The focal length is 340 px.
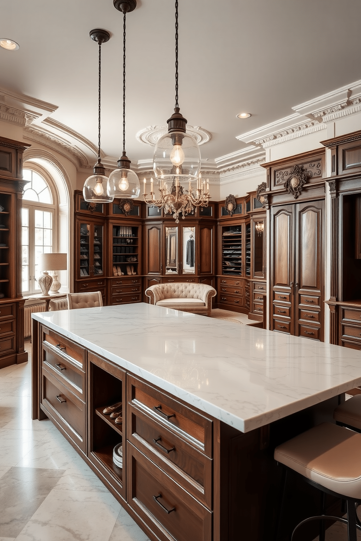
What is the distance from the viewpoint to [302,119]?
4.66 metres

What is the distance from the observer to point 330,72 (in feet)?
12.0

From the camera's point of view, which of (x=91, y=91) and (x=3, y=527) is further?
(x=91, y=91)

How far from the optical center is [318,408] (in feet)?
5.42

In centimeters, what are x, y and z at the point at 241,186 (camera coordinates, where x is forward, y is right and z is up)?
(775, 138, 189)

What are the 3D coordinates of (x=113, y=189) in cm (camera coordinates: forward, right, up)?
(243, -47, 57)

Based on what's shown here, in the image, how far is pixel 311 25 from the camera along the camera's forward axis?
2.95 metres

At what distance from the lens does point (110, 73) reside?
12.4 feet

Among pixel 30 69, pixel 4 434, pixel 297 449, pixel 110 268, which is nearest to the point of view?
pixel 297 449

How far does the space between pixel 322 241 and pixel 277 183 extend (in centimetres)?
111

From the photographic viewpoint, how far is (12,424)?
2.85 metres

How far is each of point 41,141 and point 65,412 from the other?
15.3 ft

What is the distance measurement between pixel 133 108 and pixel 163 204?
1.61m

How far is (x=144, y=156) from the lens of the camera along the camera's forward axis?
7250 millimetres

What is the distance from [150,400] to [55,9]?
10.1 feet

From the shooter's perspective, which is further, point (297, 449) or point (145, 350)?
point (145, 350)

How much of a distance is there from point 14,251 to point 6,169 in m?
1.02

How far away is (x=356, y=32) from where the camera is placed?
3037 millimetres

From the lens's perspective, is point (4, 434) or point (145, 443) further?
point (4, 434)

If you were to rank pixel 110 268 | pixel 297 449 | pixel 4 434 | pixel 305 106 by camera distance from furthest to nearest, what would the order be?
pixel 110 268 → pixel 305 106 → pixel 4 434 → pixel 297 449

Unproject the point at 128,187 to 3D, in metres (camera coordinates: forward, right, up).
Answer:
(2.42, -0.36, 0.59)

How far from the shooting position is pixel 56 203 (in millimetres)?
6523

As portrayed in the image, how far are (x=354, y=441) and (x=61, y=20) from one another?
11.8ft
